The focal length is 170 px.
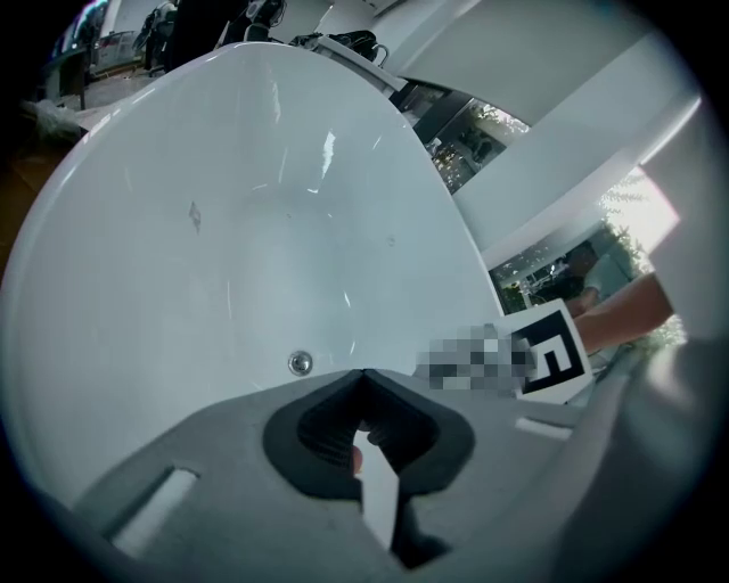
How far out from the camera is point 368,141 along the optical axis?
596 mm

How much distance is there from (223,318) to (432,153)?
998 mm

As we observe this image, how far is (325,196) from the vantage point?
0.701 metres

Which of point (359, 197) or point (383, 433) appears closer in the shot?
point (383, 433)

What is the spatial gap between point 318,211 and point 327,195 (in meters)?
0.085

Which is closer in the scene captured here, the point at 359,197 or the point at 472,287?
the point at 472,287

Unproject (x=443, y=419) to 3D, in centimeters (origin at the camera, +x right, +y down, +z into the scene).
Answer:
(3.1, 5.1, 5.3)

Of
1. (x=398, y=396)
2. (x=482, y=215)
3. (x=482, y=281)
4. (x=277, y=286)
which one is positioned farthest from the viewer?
(x=277, y=286)

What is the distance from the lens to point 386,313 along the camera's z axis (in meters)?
0.502

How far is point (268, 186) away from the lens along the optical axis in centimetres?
57.7

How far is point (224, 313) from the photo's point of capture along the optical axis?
389 millimetres

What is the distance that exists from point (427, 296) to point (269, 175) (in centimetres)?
72.6

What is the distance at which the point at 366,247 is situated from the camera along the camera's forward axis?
23.79 inches

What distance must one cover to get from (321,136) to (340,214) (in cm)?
35.4

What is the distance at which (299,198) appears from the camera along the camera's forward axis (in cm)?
65.6

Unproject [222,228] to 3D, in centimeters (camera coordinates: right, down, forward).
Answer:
(-46.6, -19.9, 45.8)

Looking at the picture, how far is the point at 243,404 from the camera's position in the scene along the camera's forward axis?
58mm
